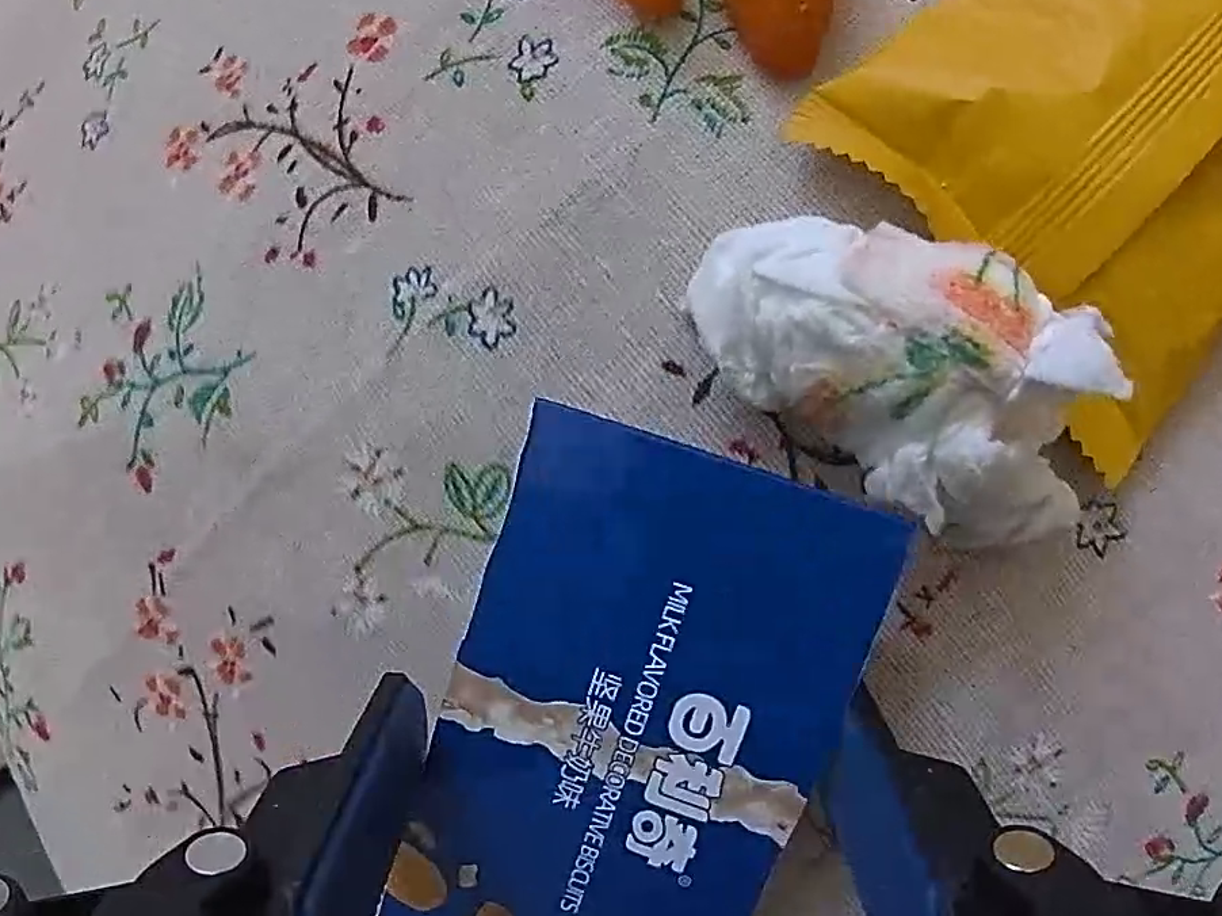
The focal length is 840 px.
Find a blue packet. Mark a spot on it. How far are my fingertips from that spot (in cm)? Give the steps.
Where the fingertips would meet: pixel (622, 704), depth ~ 13.1 cm
Blue packet: pixel (680, 613), depth ~ 11.0 cm
Ahead = object depth - fingertip depth = 11.0 - 13.1 = -2.1 cm
Right of the fingertips ~ 0.8 cm
Down from the fingertips ~ -1.8 cm
Straight-line distance = sqrt(ahead**2 + right**2 + down**2) = sqrt((-2.1)**2 + 0.8**2 + (-1.8)**2) = 2.9 cm
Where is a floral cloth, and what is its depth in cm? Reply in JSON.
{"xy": [297, 153], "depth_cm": 13.8}
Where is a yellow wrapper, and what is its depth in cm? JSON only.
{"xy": [1133, 105], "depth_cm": 10.0}
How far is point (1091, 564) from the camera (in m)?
0.118
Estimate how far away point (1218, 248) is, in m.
0.103
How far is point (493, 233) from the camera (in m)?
0.132
